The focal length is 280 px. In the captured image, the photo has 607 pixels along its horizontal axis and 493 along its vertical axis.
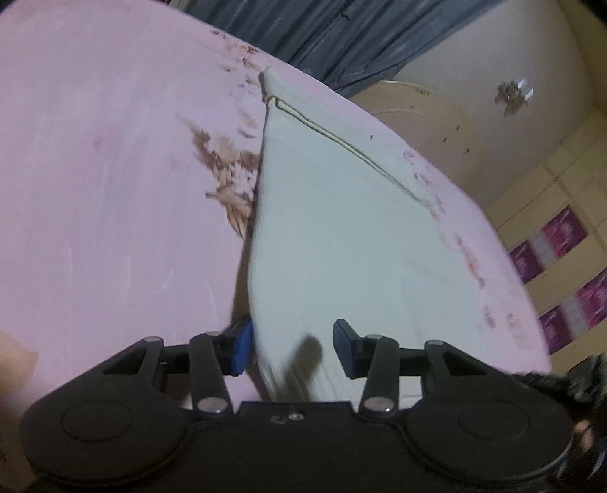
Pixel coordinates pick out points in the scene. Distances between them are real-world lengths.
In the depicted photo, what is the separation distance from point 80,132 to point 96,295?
0.125m

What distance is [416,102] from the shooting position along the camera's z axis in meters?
1.635

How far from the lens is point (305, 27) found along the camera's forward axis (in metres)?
1.199

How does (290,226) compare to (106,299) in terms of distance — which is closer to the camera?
(106,299)

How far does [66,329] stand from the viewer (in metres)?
0.094

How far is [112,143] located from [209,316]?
141 millimetres

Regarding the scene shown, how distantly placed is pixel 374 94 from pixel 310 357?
74.60 inches

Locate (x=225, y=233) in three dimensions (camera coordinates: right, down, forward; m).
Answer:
(-0.049, -0.016, 0.184)

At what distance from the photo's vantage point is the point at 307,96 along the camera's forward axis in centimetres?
48.3

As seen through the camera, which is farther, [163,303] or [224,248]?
[224,248]

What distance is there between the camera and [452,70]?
1433 millimetres

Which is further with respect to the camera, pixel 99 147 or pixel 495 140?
pixel 495 140

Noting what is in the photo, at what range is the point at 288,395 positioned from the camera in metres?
0.137

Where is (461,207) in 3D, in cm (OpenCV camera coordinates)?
(56.5, -17.2, 84.9)

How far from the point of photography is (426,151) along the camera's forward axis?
195.7cm

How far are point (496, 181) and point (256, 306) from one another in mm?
2980

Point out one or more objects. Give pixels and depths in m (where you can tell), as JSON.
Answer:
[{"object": "pale mint-white cloth", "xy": [333, 235]}, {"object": "pink floral bedsheet", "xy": [106, 181], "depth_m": 0.142}, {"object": "grey-blue curtain", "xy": [323, 26], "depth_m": 1.204}, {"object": "cream cabinet", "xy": [425, 125], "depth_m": 1.779}]

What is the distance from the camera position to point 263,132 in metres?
0.298
